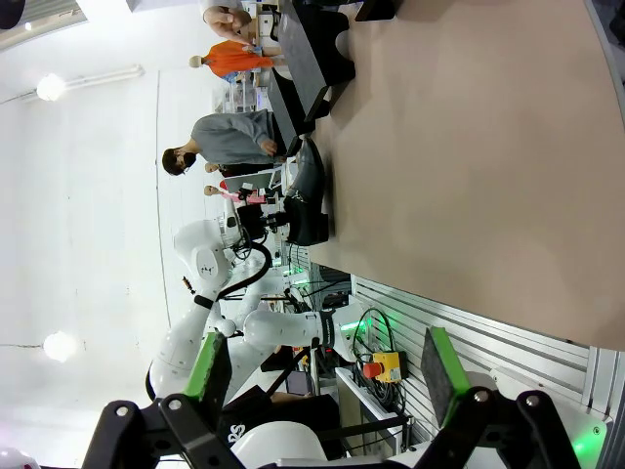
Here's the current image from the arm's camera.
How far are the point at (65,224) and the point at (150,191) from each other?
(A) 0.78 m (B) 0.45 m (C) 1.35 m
C
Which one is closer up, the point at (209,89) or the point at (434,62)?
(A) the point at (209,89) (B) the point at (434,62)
B
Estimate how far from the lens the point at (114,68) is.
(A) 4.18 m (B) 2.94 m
A
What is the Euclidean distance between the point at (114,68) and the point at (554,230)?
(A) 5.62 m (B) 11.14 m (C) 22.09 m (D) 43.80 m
A
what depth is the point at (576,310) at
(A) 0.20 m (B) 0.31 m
A
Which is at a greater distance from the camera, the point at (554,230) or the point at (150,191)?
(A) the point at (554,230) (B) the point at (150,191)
B
